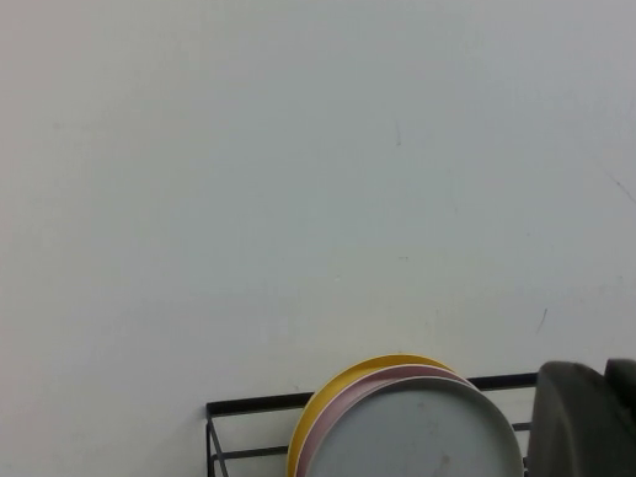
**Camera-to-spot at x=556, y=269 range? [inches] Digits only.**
30.6

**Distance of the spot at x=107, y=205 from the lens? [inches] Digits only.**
25.8

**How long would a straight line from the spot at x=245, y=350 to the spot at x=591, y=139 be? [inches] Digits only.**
15.7

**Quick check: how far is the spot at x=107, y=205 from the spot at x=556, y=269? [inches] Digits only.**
17.9

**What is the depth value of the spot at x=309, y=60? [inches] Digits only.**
26.1

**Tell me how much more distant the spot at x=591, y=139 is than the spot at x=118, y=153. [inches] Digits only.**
3.9

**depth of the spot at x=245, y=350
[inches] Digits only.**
28.5

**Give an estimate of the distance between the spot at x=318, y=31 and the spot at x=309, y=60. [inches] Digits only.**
1.0

